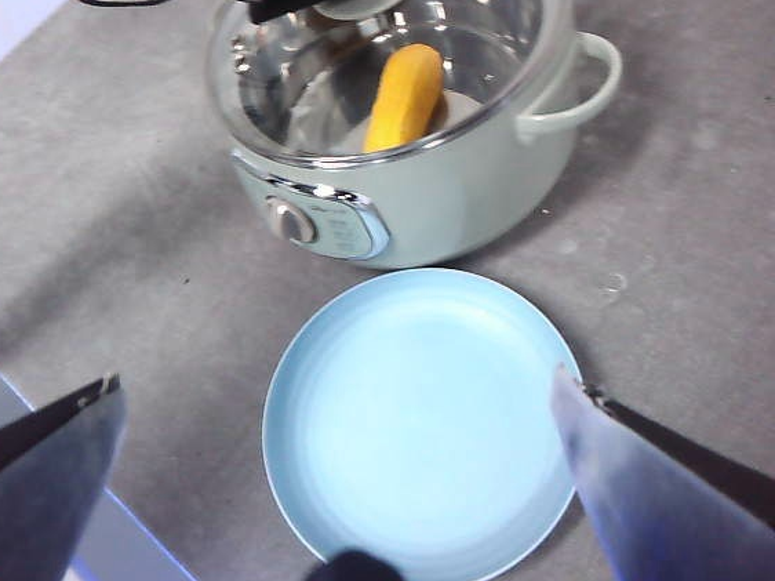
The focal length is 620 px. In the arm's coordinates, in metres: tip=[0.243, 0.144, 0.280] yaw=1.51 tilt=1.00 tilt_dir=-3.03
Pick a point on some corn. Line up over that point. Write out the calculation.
Corn: pixel (404, 97)
Spot straight below the gripper: (455, 579)
Error right in the picture ~ 0.001 m
Error up in the picture ~ 0.287 m
Picture right, in the arm's axes = (cos(yaw), sin(yaw)) = (cos(1.51), sin(1.51)) = (0.061, 0.998)
Picture up, in the arm's axes = (-sin(yaw), cos(yaw)) = (-0.998, 0.061)
Move = error right * picture right + error up * picture up = 0.001 * (0.061, 0.998) + 0.287 * (-0.998, 0.061) = (-0.286, 0.019) m
Goal = tip + move = (0.243, 0.144) + (-0.286, 0.019) = (-0.043, 0.163) m
Length of the move = sqrt((-0.286)**2 + 0.019**2) = 0.287 m
Lined up before moving (within 0.02 m)? 0.287 >= 0.02, so no
